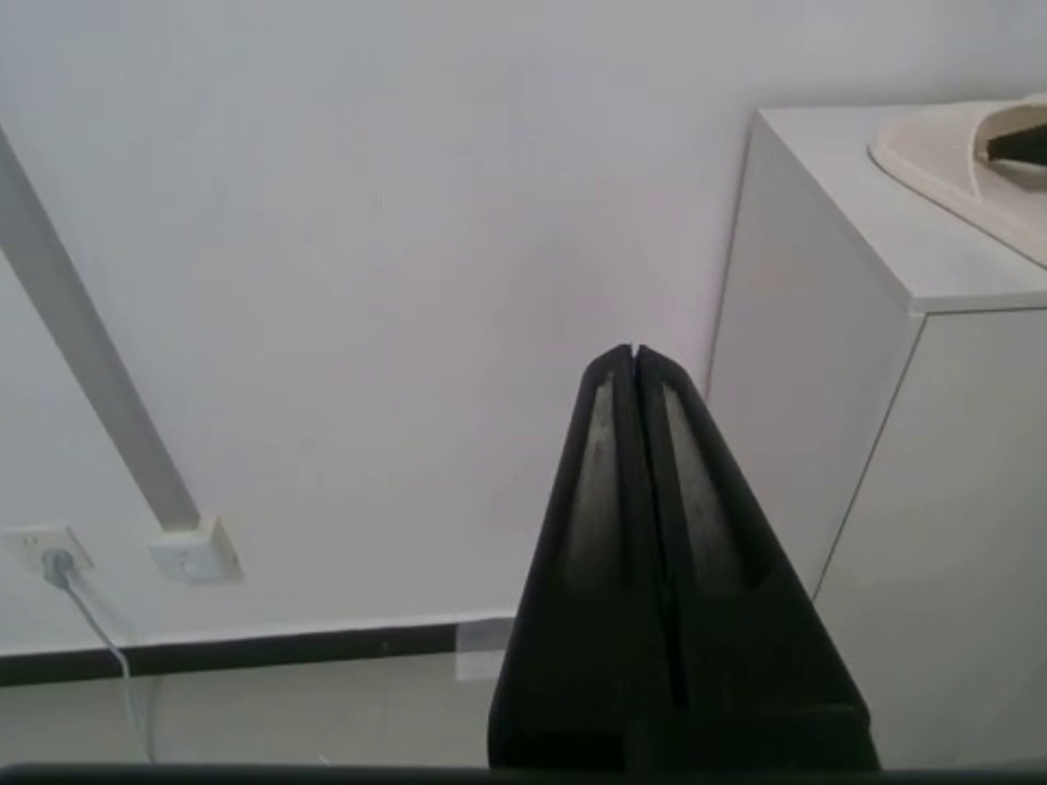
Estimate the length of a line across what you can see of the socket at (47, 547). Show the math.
Actual size ≈ 6.0 cm
Endpoints: (10, 549), (80, 546)
Size in pixels = √((80 − 10)² + (549 − 546)²) = 70 px
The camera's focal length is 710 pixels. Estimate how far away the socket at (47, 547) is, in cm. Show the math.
Distance from the camera = focal length × actual size ÷ size in pixels = 710 × 6.0 ÷ 70 = 60.9 cm
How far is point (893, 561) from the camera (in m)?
0.414
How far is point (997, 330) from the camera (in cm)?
30.3
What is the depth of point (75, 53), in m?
0.405
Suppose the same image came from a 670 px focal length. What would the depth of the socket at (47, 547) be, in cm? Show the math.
Distance from the camera = focal length × actual size ÷ size in pixels = 670 × 6.0 ÷ 70 = 57.4 cm
